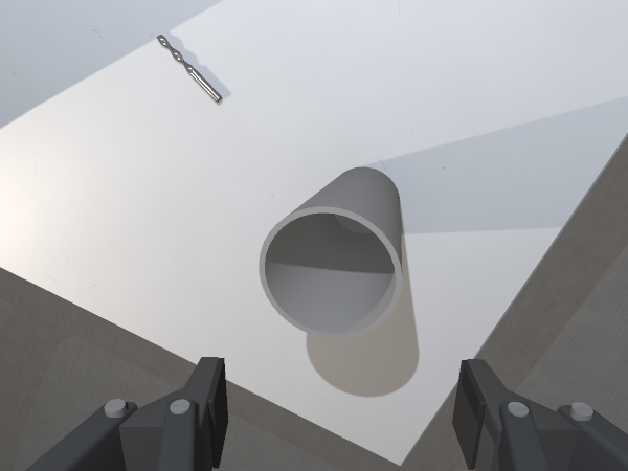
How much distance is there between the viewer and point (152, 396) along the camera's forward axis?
1394mm

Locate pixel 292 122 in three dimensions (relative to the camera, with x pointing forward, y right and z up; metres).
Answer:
(0.334, -0.014, 0.073)

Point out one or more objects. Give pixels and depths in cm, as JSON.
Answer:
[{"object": "cup", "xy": [337, 258], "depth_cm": 31.5}]

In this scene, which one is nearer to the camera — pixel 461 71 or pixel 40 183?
pixel 461 71

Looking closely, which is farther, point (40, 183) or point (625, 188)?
point (625, 188)

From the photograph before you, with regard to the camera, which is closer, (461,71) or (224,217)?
(461,71)

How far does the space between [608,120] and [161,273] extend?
322 millimetres

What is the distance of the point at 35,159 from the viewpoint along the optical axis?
0.392 metres

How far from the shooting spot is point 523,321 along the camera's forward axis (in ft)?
3.482

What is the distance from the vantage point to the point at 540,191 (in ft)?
1.027

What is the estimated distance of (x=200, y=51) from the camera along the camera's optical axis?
1.086ft

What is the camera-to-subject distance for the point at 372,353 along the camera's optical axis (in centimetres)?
38.5

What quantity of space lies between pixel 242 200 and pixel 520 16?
0.677 feet

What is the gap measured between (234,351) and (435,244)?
18.4 centimetres

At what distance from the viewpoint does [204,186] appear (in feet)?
1.202

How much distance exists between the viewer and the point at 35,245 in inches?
16.67

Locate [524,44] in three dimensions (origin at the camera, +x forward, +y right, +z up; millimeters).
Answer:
(286, 117, 106)

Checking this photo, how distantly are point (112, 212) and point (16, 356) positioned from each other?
1.327m
